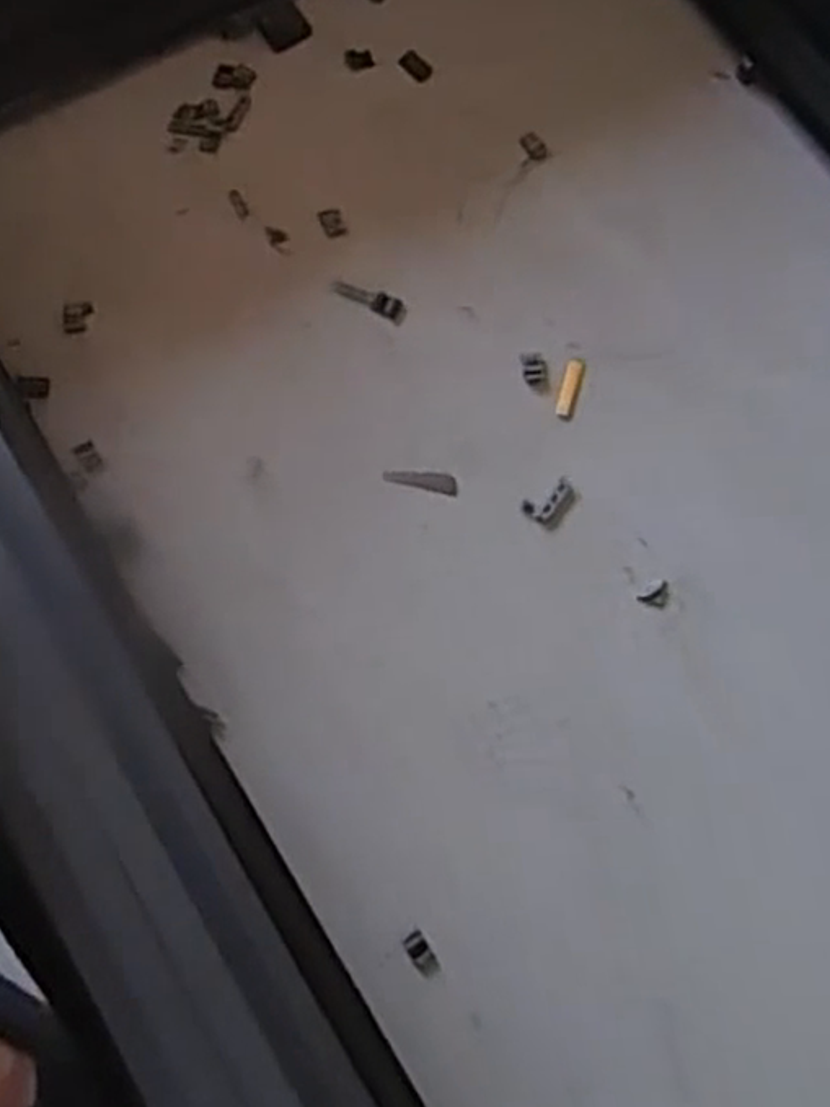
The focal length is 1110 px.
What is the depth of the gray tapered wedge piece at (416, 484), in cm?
61.7
